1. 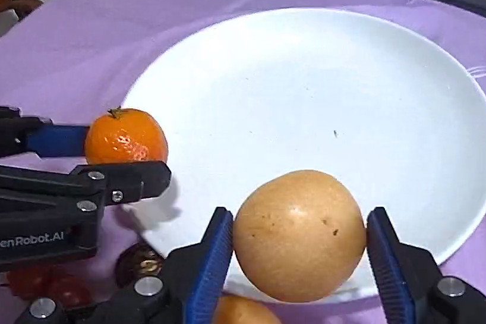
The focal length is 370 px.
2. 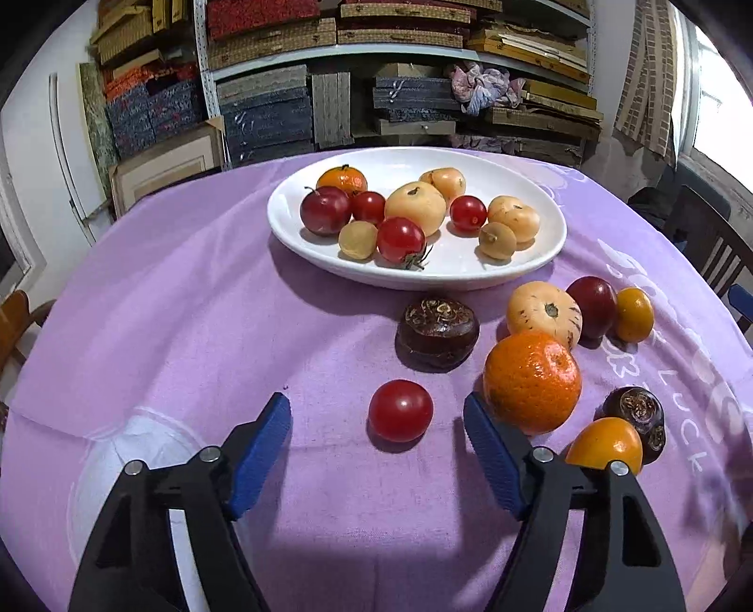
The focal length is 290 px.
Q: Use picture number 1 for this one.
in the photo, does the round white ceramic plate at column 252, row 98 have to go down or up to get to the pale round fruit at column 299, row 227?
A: down
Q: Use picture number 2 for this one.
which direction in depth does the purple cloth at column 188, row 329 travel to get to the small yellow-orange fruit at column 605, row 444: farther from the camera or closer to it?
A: closer
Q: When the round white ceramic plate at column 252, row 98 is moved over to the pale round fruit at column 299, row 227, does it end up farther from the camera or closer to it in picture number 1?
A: closer
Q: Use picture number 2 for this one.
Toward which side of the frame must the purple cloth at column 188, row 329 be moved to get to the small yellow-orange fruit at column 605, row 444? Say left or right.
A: right
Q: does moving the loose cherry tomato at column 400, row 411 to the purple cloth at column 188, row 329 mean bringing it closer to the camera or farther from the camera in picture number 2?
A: farther
